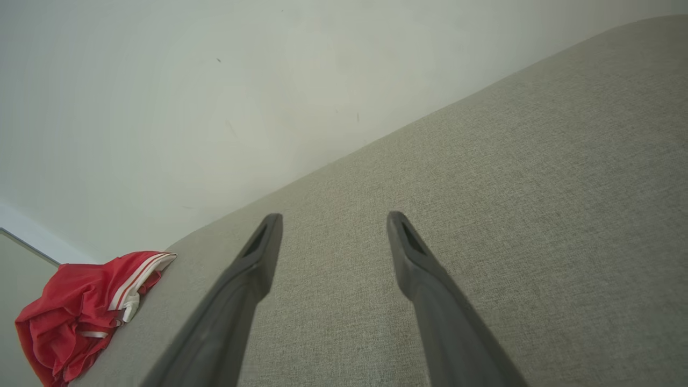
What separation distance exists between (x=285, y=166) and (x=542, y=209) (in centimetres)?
52.9

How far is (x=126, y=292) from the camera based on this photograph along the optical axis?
16.04 inches

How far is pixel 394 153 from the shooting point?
345mm

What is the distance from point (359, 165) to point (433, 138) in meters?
0.103

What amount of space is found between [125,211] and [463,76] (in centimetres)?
95.1

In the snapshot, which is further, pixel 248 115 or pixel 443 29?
pixel 248 115

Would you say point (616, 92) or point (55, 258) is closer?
point (616, 92)

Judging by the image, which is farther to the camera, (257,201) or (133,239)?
(133,239)

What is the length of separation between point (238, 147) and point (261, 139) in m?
0.062

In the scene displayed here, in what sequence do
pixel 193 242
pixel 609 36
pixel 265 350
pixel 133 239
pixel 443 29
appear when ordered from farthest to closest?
pixel 133 239 > pixel 193 242 > pixel 443 29 > pixel 609 36 > pixel 265 350

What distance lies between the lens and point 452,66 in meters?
0.479

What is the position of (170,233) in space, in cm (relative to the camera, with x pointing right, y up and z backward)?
(-52.9, -12.8, -79.5)

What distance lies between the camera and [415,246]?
90 mm

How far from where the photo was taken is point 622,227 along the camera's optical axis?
15.1cm

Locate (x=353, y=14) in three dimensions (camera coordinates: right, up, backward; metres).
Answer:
(0.016, 0.302, -0.444)

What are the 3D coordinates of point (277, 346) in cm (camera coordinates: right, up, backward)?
(-5.6, -13.1, -22.0)

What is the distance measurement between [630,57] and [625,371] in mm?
313

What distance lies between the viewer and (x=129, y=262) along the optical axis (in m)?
0.453

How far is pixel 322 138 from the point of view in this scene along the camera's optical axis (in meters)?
0.582

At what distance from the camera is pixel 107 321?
381mm

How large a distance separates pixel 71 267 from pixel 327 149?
499mm

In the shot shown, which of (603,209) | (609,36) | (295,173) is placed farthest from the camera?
(295,173)

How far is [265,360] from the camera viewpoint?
0.217 metres
